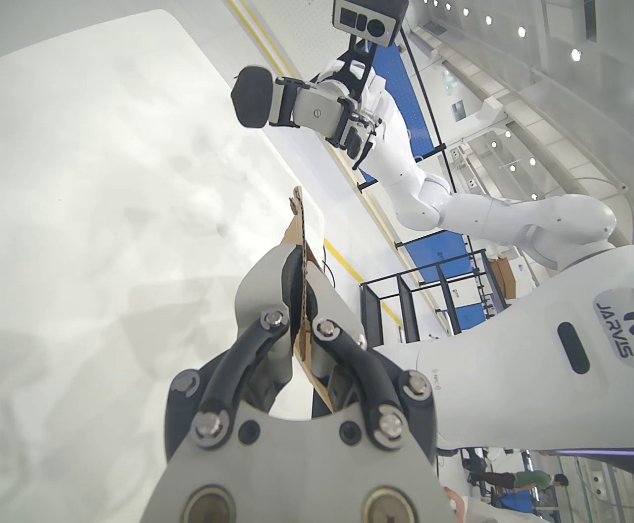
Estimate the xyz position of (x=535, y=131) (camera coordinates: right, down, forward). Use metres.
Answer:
(3.934, -2.266, 3.690)

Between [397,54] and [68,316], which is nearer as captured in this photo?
[68,316]

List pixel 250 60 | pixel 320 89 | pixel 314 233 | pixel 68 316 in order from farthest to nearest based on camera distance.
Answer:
1. pixel 250 60
2. pixel 314 233
3. pixel 320 89
4. pixel 68 316

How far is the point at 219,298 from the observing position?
340 millimetres

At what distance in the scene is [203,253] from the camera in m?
0.341

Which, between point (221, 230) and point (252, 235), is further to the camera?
point (252, 235)

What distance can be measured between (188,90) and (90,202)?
294 millimetres

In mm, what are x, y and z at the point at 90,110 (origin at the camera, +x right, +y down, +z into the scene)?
(-249, -182, 256)

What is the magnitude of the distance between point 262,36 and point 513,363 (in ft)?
10.288

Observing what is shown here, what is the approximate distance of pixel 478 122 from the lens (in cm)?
430.9

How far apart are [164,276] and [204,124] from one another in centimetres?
29.5

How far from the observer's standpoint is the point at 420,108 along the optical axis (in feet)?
8.354

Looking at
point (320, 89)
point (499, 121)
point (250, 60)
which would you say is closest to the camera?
point (320, 89)

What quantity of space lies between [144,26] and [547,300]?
0.779m

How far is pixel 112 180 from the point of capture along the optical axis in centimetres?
26.1

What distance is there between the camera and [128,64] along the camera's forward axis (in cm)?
31.2

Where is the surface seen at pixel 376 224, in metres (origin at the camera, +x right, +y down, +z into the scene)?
(1.083, -0.616, 3.511)

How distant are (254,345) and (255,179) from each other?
478 mm

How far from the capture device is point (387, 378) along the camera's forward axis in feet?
0.230

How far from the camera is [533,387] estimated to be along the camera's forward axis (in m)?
0.316

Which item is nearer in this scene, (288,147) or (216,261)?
(216,261)

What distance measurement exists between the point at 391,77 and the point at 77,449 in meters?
3.198

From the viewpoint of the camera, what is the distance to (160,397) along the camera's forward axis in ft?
0.786
